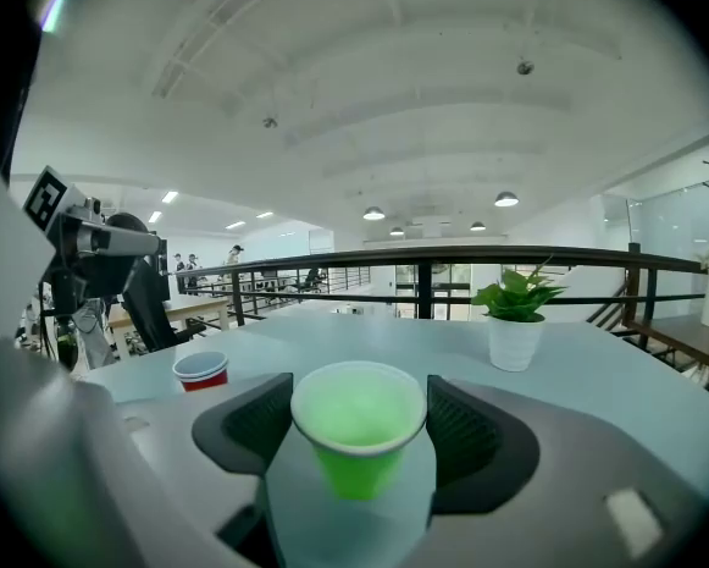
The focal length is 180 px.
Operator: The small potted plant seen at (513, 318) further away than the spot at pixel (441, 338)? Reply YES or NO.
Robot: NO
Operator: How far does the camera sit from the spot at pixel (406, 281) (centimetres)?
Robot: approximately 830.8 cm
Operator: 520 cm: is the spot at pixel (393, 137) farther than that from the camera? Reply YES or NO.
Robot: NO
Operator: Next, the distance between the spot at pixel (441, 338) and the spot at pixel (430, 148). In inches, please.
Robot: approximately 185.1 in
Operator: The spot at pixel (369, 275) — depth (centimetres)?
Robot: approximately 839.7 cm
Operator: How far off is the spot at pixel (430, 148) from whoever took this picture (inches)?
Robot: approximately 137.7 in
